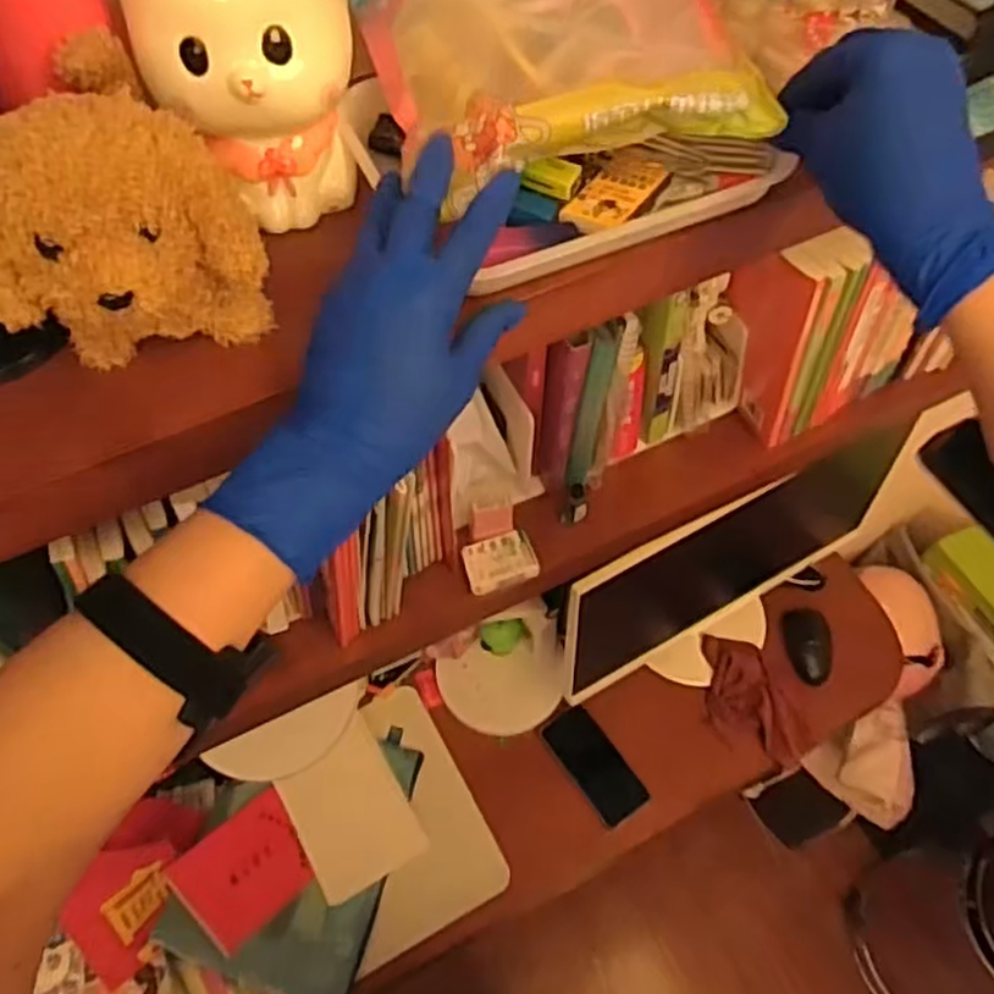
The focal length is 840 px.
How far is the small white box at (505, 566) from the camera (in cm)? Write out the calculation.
Edges: (465, 573), (534, 550)
Physical span ≈ 6.4 cm
Span in pixels = √((534 − 465)² + (573 − 550)²) = 73 px
Distance = focal length × physical span ÷ span in pixels = 840 × 6.4 ÷ 73 = 73.6 cm
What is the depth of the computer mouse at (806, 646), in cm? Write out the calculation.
Edges: (799, 608), (818, 686)
Physical span ≈ 11.6 cm
Span in pixels = √((818 − 799)² + (686 − 608)²) = 80 px
Distance = focal length × physical span ÷ span in pixels = 840 × 11.6 ÷ 80 = 121.8 cm
